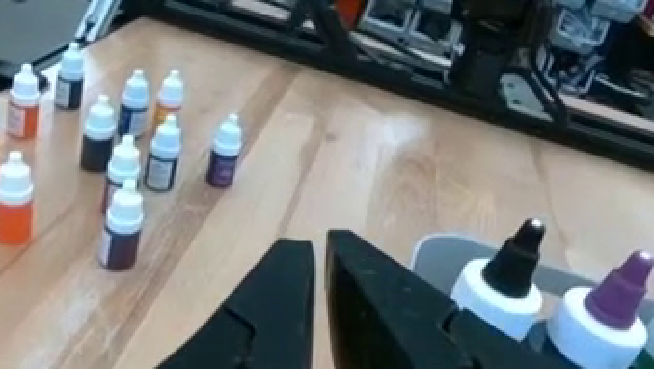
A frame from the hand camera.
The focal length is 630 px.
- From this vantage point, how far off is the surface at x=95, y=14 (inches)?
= 22.2
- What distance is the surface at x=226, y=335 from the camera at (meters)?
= 0.067
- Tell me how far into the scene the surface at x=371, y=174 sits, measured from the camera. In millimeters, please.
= 482
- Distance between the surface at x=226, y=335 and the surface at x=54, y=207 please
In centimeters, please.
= 30.7
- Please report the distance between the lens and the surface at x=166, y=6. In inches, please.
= 25.5
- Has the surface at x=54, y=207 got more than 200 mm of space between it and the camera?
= Yep.
